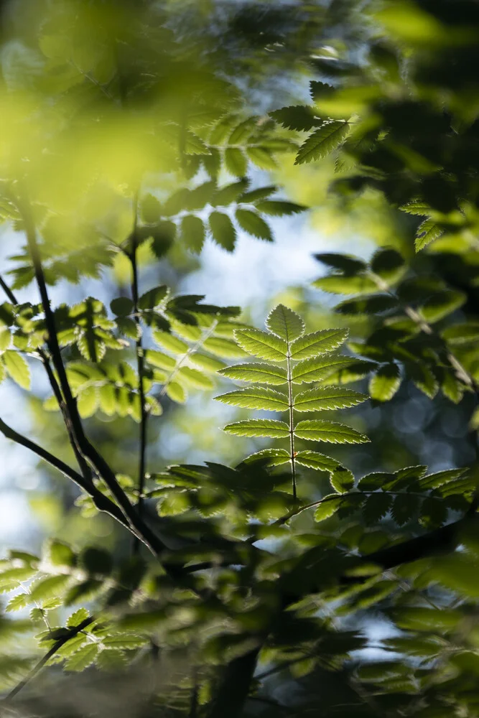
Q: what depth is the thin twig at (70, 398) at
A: About 0.419 m.
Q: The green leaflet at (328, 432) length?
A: It measures roughly 0.044 m.
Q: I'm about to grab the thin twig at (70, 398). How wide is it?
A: Something like 0.005 m.
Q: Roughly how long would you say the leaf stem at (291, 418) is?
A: It's about 0.092 m long.
